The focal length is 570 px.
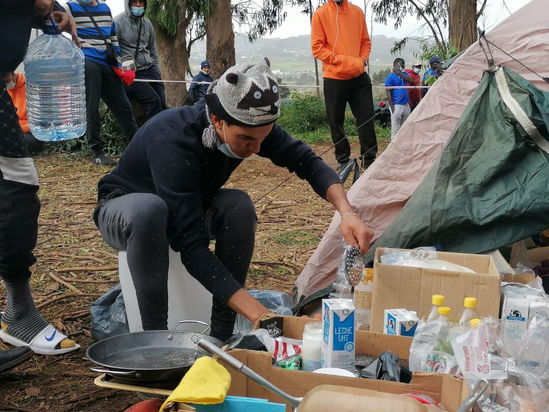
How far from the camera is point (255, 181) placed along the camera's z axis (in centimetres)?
598

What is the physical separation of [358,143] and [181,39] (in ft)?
20.5

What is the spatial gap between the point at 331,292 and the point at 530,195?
87 cm

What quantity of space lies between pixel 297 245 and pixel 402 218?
1.53 meters

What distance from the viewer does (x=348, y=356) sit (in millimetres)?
1532

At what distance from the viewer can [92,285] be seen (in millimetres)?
3182

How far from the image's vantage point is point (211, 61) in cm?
838

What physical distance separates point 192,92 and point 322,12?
4.57 meters

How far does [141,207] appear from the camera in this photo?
1979 millimetres

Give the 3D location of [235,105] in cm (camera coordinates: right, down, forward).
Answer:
(-13, -33, 184)

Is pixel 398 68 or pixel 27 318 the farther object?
pixel 398 68

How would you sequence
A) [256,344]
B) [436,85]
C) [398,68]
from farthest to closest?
[398,68]
[436,85]
[256,344]

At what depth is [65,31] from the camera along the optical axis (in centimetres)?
254

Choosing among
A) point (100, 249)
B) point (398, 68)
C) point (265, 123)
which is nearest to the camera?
point (265, 123)

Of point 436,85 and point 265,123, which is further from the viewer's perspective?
point 436,85

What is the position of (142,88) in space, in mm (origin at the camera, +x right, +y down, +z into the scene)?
(-1530, -1359, 6566)

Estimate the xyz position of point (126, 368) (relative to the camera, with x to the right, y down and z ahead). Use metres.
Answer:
(-0.37, 0.41, 1.42)

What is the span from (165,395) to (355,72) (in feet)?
13.6

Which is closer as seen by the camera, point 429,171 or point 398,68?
point 429,171

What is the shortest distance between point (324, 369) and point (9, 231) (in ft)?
4.50

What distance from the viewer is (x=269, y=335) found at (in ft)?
5.53

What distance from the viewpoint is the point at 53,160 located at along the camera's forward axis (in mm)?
6918

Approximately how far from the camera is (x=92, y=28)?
18.8 feet
